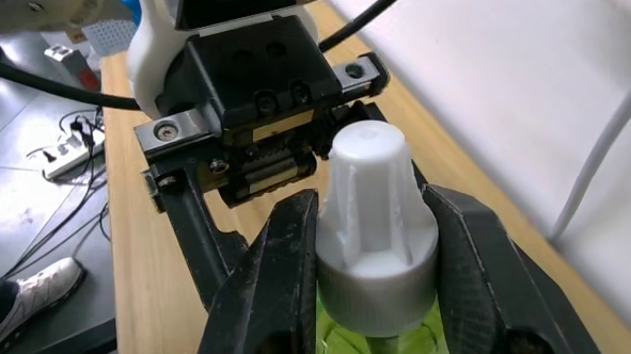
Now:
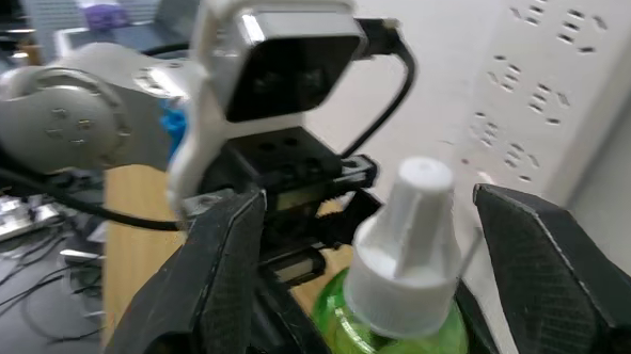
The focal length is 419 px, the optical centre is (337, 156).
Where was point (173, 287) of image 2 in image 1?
on the gripper
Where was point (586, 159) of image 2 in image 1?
out of view
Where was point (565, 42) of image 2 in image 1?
out of view
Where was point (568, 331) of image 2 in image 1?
on the gripper
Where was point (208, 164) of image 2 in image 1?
moved
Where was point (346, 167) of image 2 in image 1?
moved
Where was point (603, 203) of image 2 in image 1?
out of view
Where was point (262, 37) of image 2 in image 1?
moved
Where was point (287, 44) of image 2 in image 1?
moved
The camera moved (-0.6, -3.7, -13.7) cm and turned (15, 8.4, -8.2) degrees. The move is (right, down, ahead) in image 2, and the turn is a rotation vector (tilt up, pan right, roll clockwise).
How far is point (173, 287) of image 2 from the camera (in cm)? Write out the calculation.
Match in image 1: it moves with the camera, so can't triangulate
Estimated depth: about 6.5 cm
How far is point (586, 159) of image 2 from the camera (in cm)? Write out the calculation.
Match in image 1: out of view, so can't triangulate
Estimated depth: about 23.0 cm
